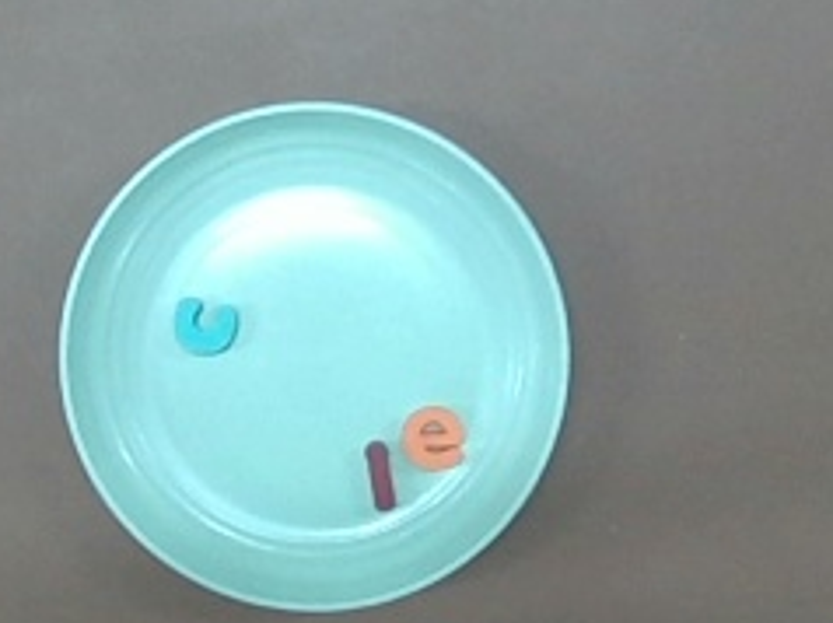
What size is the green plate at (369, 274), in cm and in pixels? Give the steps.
Actual span ~ 19.9 cm
Edges: (134, 176), (496, 538)
Apparent span = sqrt((496 - 134)**2 + (538 - 176)**2) = 512 px
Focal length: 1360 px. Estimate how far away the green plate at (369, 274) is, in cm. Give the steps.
Distance from the camera = focal length * actual span / apparent span = 1360 * 19.9 / 512 = 52.9 cm
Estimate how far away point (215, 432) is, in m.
0.548
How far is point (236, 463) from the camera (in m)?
0.549
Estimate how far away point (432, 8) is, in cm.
53.2
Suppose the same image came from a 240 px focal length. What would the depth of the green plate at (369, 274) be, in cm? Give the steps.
Distance from the camera = focal length * actual span / apparent span = 240 * 19.9 / 512 = 9.3 cm
